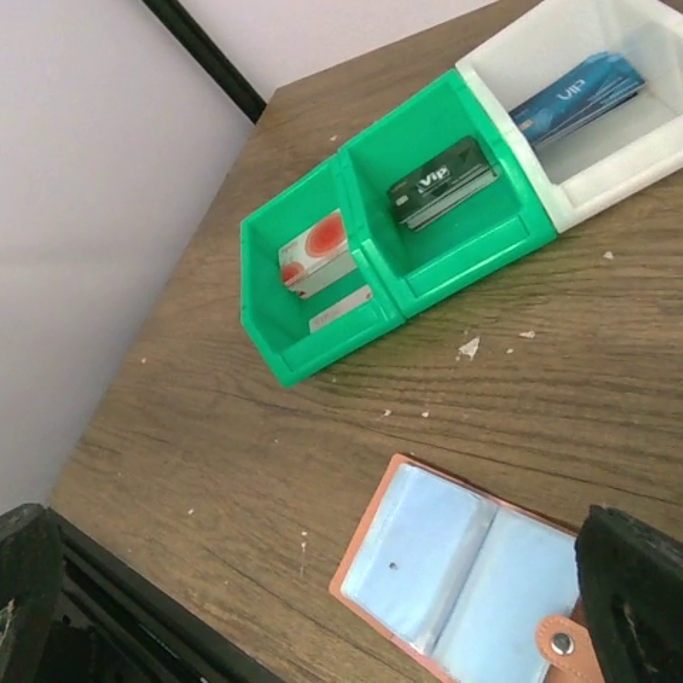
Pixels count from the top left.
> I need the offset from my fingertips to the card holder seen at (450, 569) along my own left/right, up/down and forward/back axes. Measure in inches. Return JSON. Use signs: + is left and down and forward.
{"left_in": -3.1, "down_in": 7.3, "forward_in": 6.5}
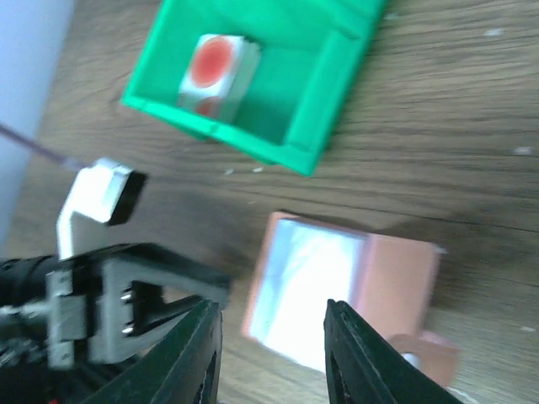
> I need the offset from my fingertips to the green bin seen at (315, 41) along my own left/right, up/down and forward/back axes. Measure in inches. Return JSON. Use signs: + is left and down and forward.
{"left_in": -1.4, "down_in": -3.0, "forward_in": 9.1}
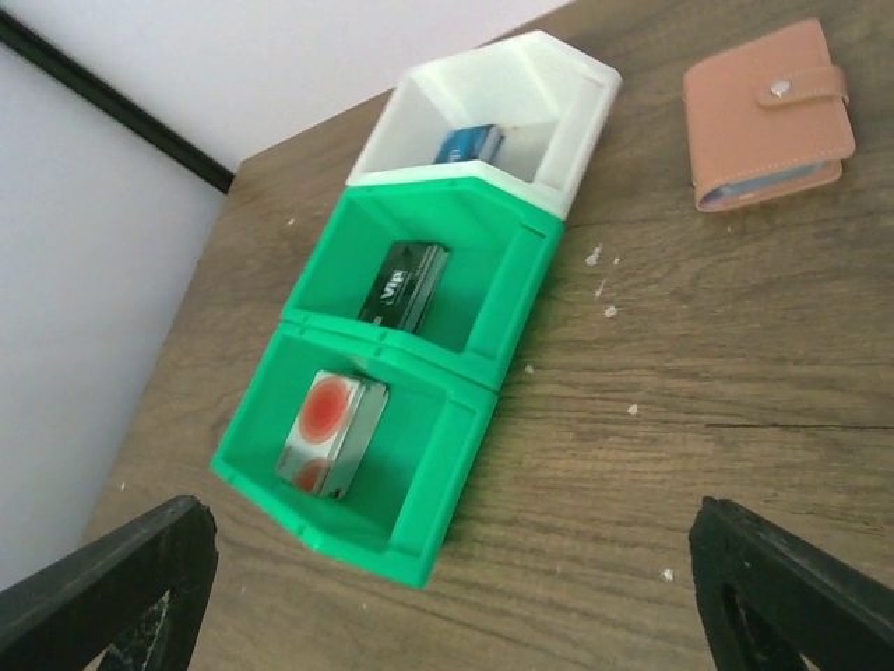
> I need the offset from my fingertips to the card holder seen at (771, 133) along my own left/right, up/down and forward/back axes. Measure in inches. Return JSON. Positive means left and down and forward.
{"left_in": -6.9, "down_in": -1.8, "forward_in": 9.8}
